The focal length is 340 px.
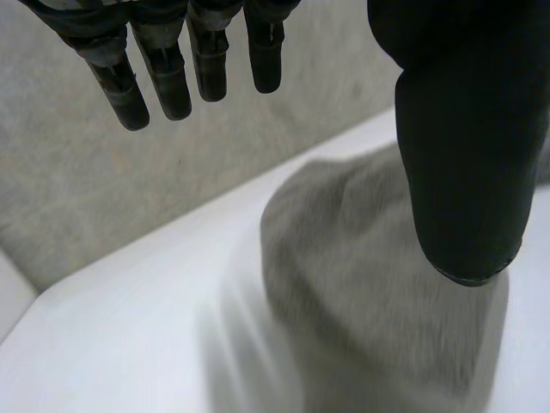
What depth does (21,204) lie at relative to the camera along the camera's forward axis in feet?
2.017

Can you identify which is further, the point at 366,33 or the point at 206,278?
the point at 366,33

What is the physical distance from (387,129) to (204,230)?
391 mm

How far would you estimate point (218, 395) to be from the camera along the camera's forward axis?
0.736 ft

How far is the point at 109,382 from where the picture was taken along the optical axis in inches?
11.28

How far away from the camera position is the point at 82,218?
651 mm

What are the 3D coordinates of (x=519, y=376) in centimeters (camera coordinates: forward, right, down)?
(16.0, 11.6, 8.0)

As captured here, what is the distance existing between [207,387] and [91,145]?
55.0cm

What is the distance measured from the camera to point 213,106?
67.8 cm

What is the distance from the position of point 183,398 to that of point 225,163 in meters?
0.531

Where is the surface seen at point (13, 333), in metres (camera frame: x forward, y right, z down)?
(0.504, -0.395, 0.187)

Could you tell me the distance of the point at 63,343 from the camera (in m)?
0.394

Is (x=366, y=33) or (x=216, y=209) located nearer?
(x=216, y=209)

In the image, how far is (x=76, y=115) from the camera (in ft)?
2.002

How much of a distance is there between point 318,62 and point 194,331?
0.621 m

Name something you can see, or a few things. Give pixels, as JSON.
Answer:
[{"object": "towel", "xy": [370, 284]}]

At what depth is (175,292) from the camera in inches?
15.36

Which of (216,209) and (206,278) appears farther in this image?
(216,209)
